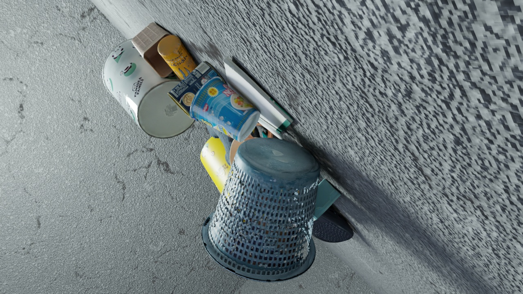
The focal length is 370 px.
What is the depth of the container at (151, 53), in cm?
96.1
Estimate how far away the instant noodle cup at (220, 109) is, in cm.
72.7
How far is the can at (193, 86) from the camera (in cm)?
83.5
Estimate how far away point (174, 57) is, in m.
0.887
